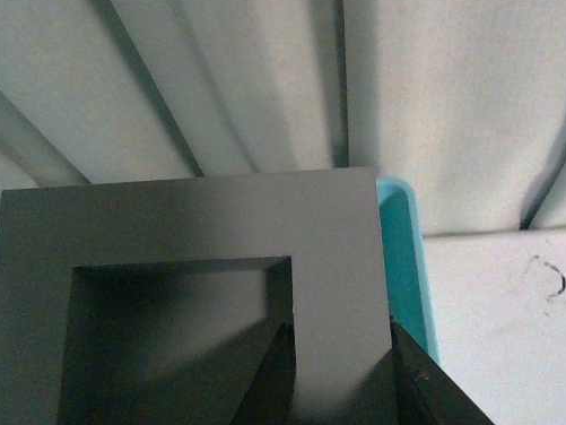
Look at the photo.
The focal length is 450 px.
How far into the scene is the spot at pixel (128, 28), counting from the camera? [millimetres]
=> It's about 186 millimetres away.
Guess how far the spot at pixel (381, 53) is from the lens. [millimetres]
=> Roughly 180 millimetres from the viewpoint.
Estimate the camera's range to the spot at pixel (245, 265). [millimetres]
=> The depth is 101 millimetres.
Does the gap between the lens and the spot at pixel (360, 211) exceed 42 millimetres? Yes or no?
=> yes
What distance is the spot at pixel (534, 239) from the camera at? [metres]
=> About 0.30 metres from the camera.
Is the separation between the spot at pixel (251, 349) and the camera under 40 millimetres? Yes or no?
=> no
